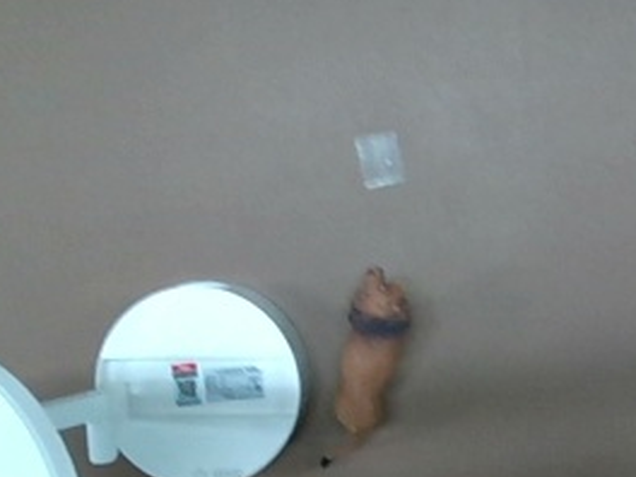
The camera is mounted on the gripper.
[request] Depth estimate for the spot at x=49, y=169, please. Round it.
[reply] approx. 23 inches
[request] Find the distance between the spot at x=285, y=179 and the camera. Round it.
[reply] approx. 22 inches
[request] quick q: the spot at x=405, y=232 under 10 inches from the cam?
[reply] no
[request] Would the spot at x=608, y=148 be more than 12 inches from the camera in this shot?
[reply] yes
